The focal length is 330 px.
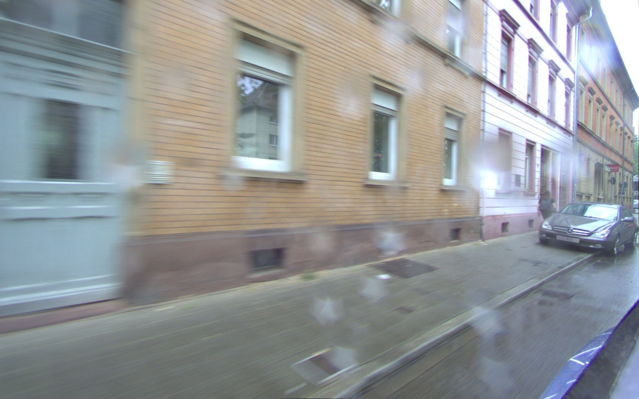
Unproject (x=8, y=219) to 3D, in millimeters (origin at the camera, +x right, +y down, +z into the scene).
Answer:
(-2965, 227, 3189)

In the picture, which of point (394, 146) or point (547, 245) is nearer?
point (394, 146)

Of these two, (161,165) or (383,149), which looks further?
(383,149)

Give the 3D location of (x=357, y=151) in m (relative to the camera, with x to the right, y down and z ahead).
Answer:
(0.80, -0.80, 6.14)

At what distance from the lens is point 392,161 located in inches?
284

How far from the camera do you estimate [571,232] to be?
370 inches

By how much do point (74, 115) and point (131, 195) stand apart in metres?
0.99

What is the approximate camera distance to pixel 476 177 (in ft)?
31.5

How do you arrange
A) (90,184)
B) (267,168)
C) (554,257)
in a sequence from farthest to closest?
(554,257)
(267,168)
(90,184)

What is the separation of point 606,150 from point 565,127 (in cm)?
1215

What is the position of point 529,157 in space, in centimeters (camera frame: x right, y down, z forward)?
(868, -150, 1338)

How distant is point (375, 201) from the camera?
6468mm

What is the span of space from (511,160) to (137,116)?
1178 cm

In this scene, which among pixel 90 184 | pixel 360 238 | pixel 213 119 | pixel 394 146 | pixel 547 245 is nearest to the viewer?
pixel 90 184

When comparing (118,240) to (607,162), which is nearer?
(118,240)

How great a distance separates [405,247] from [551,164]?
1197cm

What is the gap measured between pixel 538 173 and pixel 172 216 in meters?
14.4

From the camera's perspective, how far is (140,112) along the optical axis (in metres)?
3.70

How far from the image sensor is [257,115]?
550 cm

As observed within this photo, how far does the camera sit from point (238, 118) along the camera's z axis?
516 cm

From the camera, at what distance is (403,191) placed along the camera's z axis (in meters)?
7.14

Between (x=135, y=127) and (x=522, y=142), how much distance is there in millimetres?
12791

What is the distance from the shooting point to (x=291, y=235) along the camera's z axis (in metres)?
5.05
